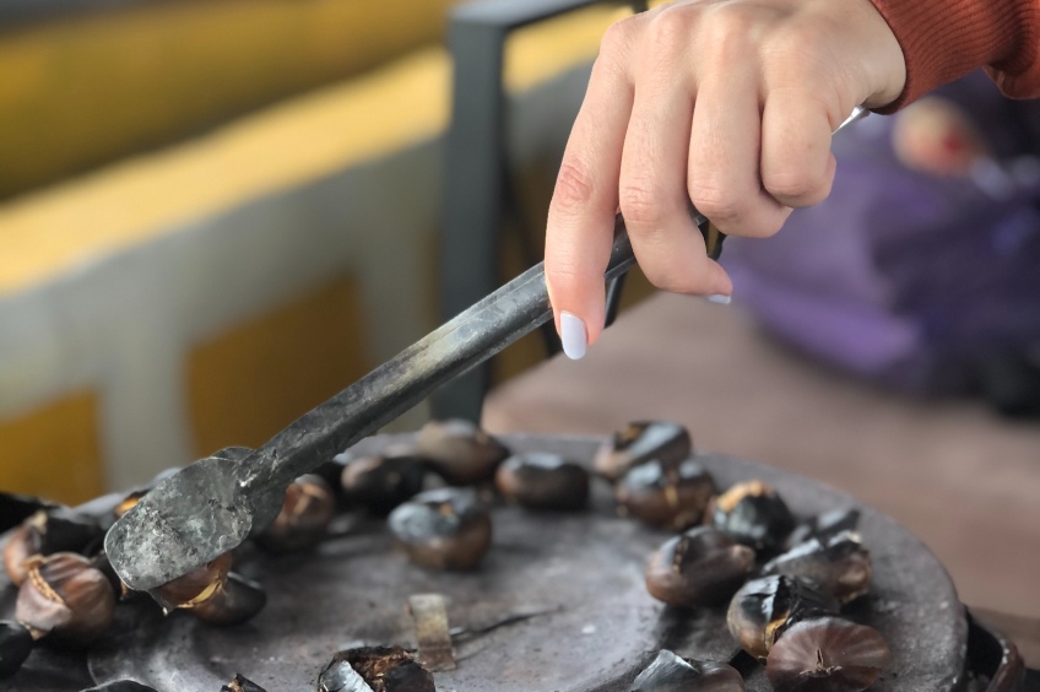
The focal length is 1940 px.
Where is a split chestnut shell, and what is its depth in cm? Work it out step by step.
Location: (698, 568)
Edges: (646, 580), (753, 555)
Span in pixels = √((753 - 646)² + (580 - 555)²) = 110 px
Physical span ≈ 3.0 cm
Distance from the camera = focal length · physical span / span in pixels = 1940 · 3.0 / 110 = 52.9 cm
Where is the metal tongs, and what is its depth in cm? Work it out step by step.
Location: (331, 427)
Edges: (117, 568), (859, 108)
Span in pixels = √((859 - 117)² + (568 - 108)²) = 873 px
Physical span ≈ 21.2 cm
Distance from the camera = focal length · physical span / span in pixels = 1940 · 21.2 / 873 = 47.1 cm
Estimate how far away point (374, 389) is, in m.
0.471
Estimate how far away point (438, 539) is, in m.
0.556
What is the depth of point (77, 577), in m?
0.513
